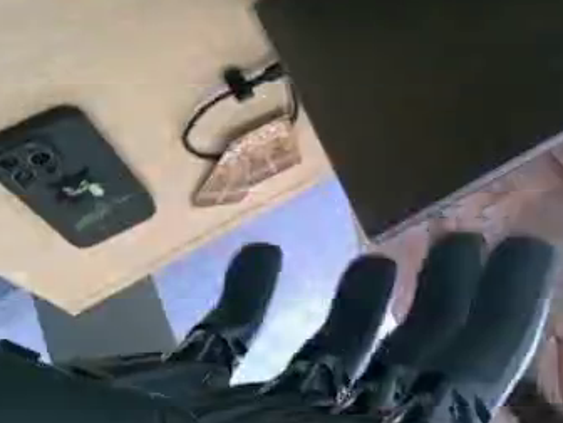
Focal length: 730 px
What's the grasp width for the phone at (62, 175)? About 7.8 cm.
